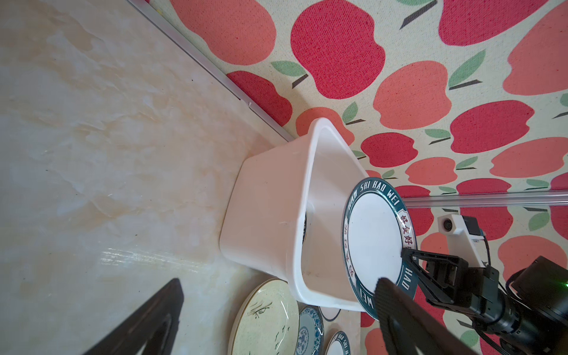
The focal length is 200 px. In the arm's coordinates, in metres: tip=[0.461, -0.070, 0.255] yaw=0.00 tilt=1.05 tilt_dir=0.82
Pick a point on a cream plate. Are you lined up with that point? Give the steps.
Cream plate: at (265, 327)
Where the gripper would land, going straight down: (132, 247)
Gap right in the image ≈ 0.231 m
Gap up in the image ≈ -0.156 m
Image right, in the arm's axes = (cos(yaw), sin(yaw)) = (cos(0.00), sin(0.00)) = (1.000, 0.000)
Image up, in the arm's axes = (-sin(yaw), cos(yaw)) = (0.000, 1.000)
Move = gap right × image right + gap up × image up = 0.231 × (1.000, 0.000) + (-0.156) × (0.000, 1.000) = (0.231, -0.156) m
Goal = tip + move = (0.461, -0.070) + (0.231, -0.156) = (0.692, -0.226) m
Length of the move = √(0.231² + (-0.156)²) = 0.279 m
Lined up (within 0.02 m)? 0.279 ≥ 0.02, so no
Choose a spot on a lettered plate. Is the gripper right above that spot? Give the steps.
Lettered plate: at (377, 231)
Where the gripper would land, going straight down: (132, 247)
Gap right in the image ≈ 0.222 m
Gap up in the image ≈ 0.017 m
Image right, in the arm's axes = (cos(yaw), sin(yaw)) = (cos(0.00), sin(0.00)) = (1.000, 0.000)
Image up, in the arm's axes = (-sin(yaw), cos(yaw)) = (0.000, 1.000)
Move = gap right × image right + gap up × image up = 0.222 × (1.000, 0.000) + 0.017 × (0.000, 1.000) = (0.222, 0.017) m
Goal = tip + move = (0.461, -0.070) + (0.222, 0.017) = (0.683, -0.053) m
Length of the move = √(0.222² + 0.017²) = 0.223 m
Lined up (within 0.02 m)? 0.223 ≥ 0.02, so no
